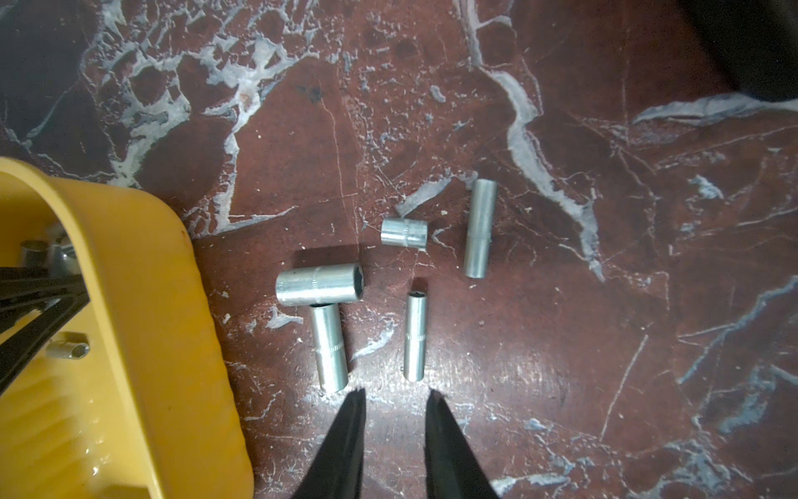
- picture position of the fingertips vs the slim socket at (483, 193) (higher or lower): lower
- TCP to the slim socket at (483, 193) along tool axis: 7cm
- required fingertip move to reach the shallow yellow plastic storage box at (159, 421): 11cm to the left, then 4cm down, then 2cm forward
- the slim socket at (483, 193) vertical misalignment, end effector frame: 5cm up
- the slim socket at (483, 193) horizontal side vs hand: right
